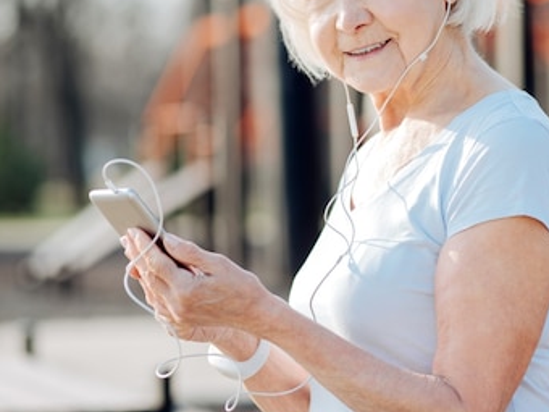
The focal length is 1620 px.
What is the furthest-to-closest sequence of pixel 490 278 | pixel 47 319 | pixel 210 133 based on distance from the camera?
pixel 210 133 → pixel 47 319 → pixel 490 278

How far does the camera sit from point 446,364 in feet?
6.61

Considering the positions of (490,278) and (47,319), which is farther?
(47,319)

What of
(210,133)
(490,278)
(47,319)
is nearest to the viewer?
(490,278)

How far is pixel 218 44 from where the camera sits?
14.6m

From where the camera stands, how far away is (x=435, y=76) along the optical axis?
2.29 metres

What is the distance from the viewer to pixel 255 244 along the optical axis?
2125 centimetres

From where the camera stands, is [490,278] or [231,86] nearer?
[490,278]

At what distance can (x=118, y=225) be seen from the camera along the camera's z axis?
213cm

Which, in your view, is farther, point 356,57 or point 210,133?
point 210,133

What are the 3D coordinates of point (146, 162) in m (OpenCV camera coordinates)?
(-1.62, -0.55, 20.52)

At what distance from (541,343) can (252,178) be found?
38.6 m

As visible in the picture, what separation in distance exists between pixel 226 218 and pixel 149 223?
12404 mm

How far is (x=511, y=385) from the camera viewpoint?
2015 mm

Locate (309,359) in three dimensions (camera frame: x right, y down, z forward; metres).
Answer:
(0.04, 0.19, 2.02)

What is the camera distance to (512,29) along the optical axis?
911 cm

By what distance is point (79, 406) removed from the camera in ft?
15.0

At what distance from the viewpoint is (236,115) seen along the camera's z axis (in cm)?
1417

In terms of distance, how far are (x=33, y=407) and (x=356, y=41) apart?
2544 millimetres

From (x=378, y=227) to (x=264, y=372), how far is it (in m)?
0.37

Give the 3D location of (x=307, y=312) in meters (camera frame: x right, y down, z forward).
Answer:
(0.05, 0.15, 2.31)

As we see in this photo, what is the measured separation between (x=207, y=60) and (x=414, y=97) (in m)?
16.5

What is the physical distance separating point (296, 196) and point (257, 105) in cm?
739
